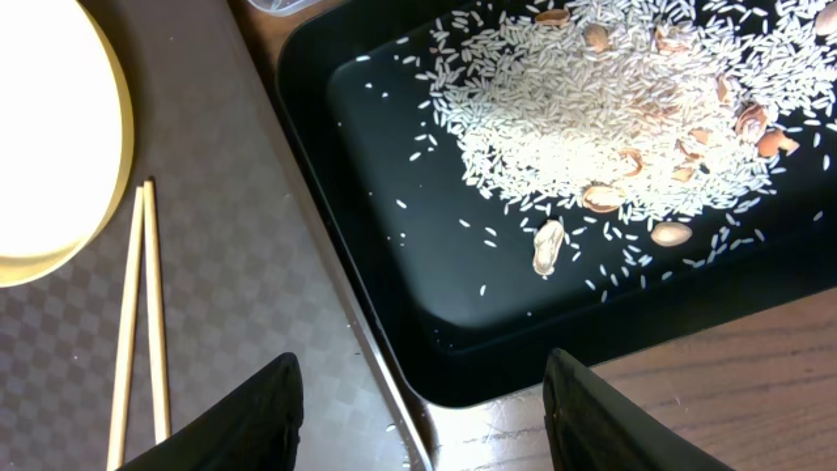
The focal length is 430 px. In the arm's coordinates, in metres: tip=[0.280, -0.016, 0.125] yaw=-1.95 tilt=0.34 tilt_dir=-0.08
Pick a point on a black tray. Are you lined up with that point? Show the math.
Black tray: pixel (472, 340)
Going straight down, the gripper lands at: (441, 272)
Error right in the image: about 0.018 m
Error up in the image: about -0.037 m
Image right, in the arm's axes = (cos(yaw), sin(yaw)) = (cos(-1.95), sin(-1.95)) = (-0.370, -0.929)
Image up, in the arm's axes = (-sin(yaw), cos(yaw)) = (0.929, -0.370)
Move = error right * image right + error up * image up = 0.018 * (-0.370, -0.929) + (-0.037) * (0.929, -0.370) = (-0.041, -0.003) m
Goal = tip + move = (0.280, -0.016) + (-0.041, -0.003) = (0.239, -0.019) m
Distance to move = sqrt((-0.041)^2 + (-0.003)^2) = 0.041 m
Lined up (within 0.02 m)? 0.041 >= 0.02, so no
